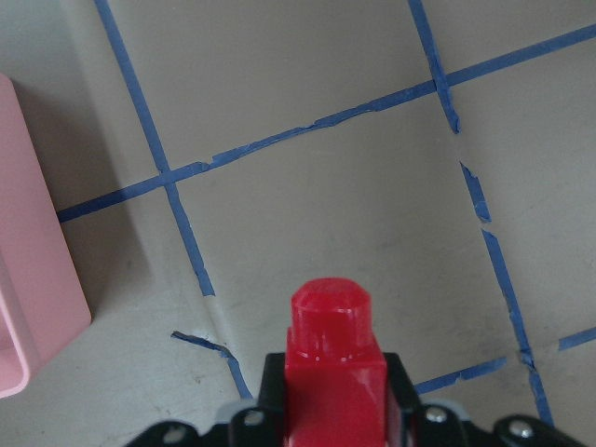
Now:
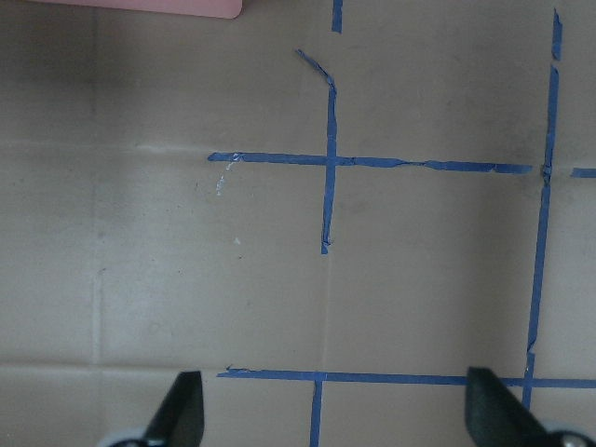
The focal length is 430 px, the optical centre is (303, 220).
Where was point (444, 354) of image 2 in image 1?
out of view
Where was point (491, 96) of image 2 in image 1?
[422, 295]
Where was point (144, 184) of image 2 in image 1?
out of view
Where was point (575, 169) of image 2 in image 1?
[561, 339]
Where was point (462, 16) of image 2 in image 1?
[349, 217]
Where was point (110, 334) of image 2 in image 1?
out of view
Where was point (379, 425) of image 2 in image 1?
out of view
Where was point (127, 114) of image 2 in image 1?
out of view
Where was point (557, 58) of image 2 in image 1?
[486, 219]
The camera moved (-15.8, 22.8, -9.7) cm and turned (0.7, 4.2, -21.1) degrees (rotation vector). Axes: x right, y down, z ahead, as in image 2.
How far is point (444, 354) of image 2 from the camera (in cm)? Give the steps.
In image 1: out of view, so can't triangulate
Depth by eye ≈ 48.5 cm
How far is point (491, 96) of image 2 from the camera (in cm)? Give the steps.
In image 1: (422, 295)
Lens distortion: small
Without the rotation = (422, 295) rotated by (-0.7, -4.2, 21.1) degrees = (354, 331)
Parallax in y = 331 − 96 = 235 px
Pixels from centre = 331 − 220 = 111 px
Depth = (focal length × move down − pixels from centre × move ahead) ÷ parallax = (430 × 22.8 − 111 × (-9.7)) ÷ 235 = (9804 − (-1076.7)) ÷ 235 = 10880.7 ÷ 235 = 46.3 cm
